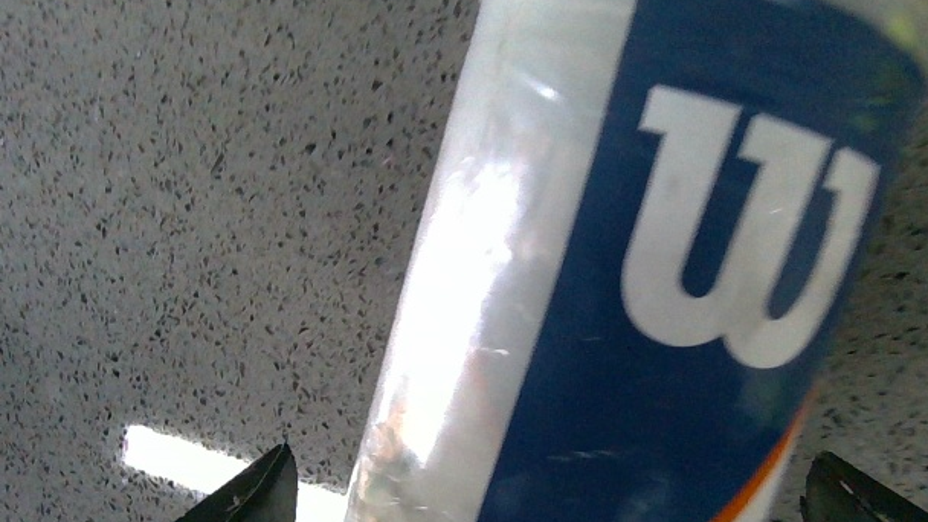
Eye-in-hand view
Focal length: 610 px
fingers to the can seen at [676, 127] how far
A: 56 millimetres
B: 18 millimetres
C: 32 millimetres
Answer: A
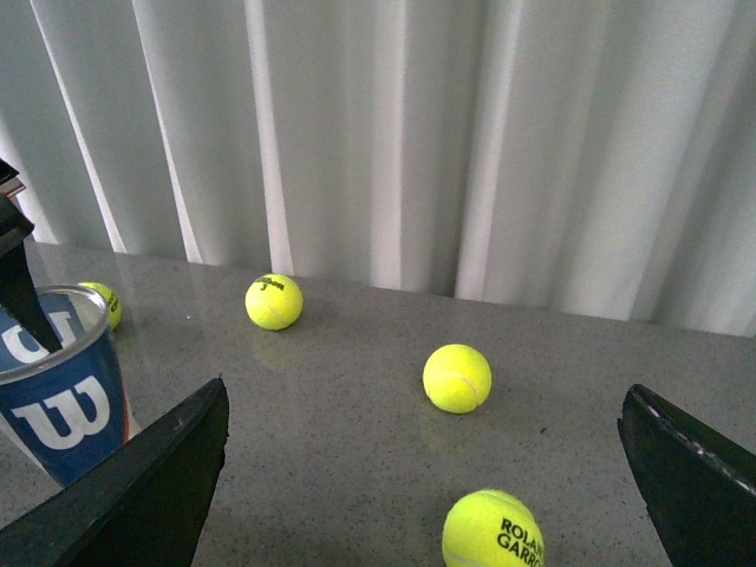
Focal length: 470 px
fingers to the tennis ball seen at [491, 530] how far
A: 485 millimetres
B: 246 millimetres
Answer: B
